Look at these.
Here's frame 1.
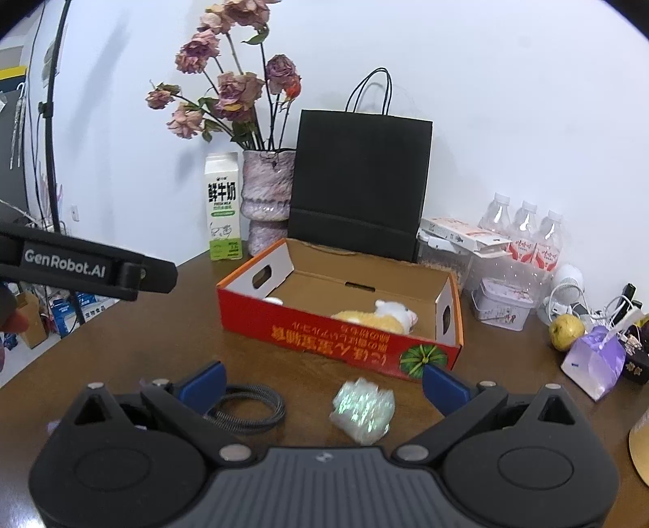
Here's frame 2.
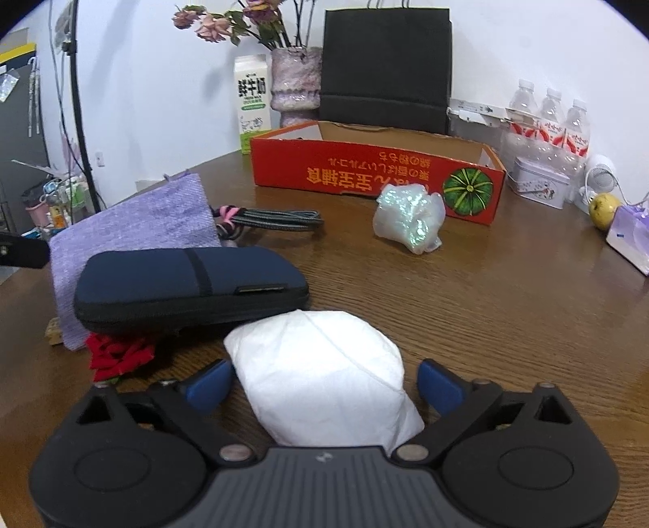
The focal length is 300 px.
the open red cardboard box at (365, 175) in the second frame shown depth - 34 cm
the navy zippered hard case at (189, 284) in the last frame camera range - 14 cm
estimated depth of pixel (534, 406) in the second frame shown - 7 cm
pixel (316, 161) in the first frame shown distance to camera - 52 cm
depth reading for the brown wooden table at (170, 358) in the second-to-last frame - 36 cm
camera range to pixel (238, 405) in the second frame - 13 cm
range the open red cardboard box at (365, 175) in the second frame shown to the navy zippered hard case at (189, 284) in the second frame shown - 27 cm
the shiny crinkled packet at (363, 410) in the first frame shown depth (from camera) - 27 cm
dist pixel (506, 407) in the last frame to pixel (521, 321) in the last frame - 14 cm
